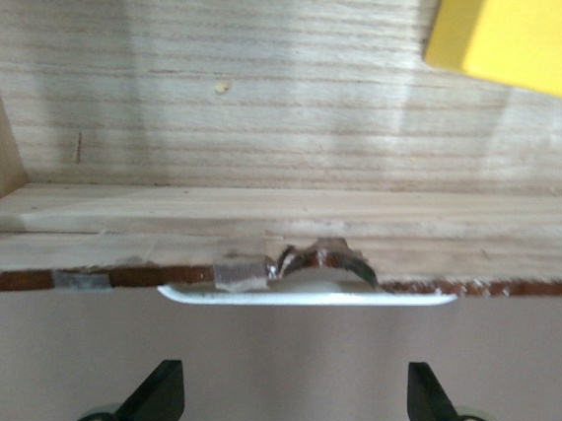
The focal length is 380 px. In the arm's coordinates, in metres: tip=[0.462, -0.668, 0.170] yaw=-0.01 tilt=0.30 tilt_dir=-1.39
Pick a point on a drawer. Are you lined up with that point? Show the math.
Drawer: at (296, 212)
Where the gripper would land: (294, 296)
Offset right in the image ≈ 0.004 m
Offset up in the image ≈ 0.063 m
Image right, in the arm's axes = (cos(yaw), sin(yaw)) = (cos(-0.01), sin(-0.01)) = (1.000, -0.010)
Image up, in the arm's axes = (-sin(yaw), cos(yaw)) = (0.010, 1.000)
Move = offset right × image right + offset up × image up = 0.004 × (1.000, -0.010) + 0.063 × (0.010, 1.000) = (0.005, 0.063) m
Target = tip + move = (0.462, -0.668) + (0.005, 0.063) = (0.467, -0.605) m
Length of the move = √(0.005² + 0.063²) = 0.063 m
Lined up (within 0.02 m)? 0.063 ≥ 0.02, so no
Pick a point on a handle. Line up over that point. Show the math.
Handle: at (307, 295)
Where the gripper would land: (294, 296)
Offset right in the image ≈ 0.008 m
Offset up in the image ≈ 0.027 m
Image right, in the arm's axes = (cos(yaw), sin(yaw)) = (cos(-0.01), sin(-0.01)) = (1.000, -0.010)
Image up, in the arm's axes = (-sin(yaw), cos(yaw)) = (0.010, 1.000)
Move = offset right × image right + offset up × image up = 0.008 × (1.000, -0.010) + 0.027 × (0.010, 1.000) = (0.008, 0.027) m
Target = tip + move = (0.462, -0.668) + (0.008, 0.027) = (0.470, -0.641) m
Length of the move = √(0.008² + 0.027²) = 0.028 m
Lined up before the move (within 0.02 m)? 0.028 ≥ 0.02, so no
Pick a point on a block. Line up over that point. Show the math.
Block: at (522, 44)
Where the gripper would land: (294, 296)
Offset right in the image ≈ 0.090 m
Offset up in the image ≈ 0.133 m
Image right, in the arm's axes = (cos(yaw), sin(yaw)) = (cos(-0.01), sin(-0.01)) = (1.000, -0.010)
Image up, in the arm's axes = (-sin(yaw), cos(yaw)) = (0.010, 1.000)
Move = offset right × image right + offset up × image up = 0.090 × (1.000, -0.010) + 0.133 × (0.010, 1.000) = (0.091, 0.132) m
Target = tip + move = (0.462, -0.668) + (0.091, 0.132) = (0.553, -0.536) m
Length of the move = √(0.091² + 0.132²) = 0.160 m
Lined up before the move (within 0.02 m)? 0.160 ≥ 0.02, so no
